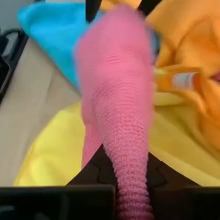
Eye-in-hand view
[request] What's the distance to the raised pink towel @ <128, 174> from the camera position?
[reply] ~2.8in
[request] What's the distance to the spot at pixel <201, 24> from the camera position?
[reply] ~8.5in
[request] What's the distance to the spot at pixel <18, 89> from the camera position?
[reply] ~10.0in
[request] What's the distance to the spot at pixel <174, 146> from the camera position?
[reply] ~6.7in
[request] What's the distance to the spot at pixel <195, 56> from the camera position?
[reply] ~8.4in
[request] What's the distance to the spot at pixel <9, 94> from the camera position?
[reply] ~9.9in
